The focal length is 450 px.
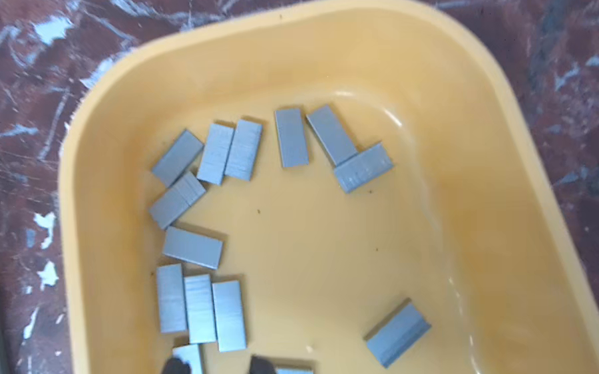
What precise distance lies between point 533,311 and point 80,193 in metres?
0.167

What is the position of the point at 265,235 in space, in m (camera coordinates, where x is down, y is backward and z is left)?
(0.021, -0.219, 0.018)

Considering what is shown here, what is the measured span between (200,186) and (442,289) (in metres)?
0.116

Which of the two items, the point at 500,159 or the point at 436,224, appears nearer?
the point at 500,159

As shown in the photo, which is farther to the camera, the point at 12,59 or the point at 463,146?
the point at 12,59

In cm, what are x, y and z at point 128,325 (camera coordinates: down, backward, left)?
(5.3, -18.3, 7.1)

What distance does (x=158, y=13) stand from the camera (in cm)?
23.1

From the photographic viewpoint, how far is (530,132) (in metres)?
0.243

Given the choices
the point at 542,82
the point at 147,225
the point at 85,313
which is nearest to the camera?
the point at 85,313

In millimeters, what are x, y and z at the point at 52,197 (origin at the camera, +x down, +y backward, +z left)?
(6, -213, 127)

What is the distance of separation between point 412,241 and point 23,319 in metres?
0.187

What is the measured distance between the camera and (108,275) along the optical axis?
0.170 meters

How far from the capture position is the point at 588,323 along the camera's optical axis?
0.533 ft

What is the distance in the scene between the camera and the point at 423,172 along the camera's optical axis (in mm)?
225

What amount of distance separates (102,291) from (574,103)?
0.768 feet

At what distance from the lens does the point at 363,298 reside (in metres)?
0.220

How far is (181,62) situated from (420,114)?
112 mm

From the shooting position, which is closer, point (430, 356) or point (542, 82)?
point (430, 356)

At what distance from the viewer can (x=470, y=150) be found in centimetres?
19.3

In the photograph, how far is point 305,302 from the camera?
217mm

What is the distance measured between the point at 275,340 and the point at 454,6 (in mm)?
183

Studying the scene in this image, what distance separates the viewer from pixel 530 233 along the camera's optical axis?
174 mm

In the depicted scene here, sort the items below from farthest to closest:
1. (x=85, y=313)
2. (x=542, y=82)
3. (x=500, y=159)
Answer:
(x=542, y=82)
(x=500, y=159)
(x=85, y=313)
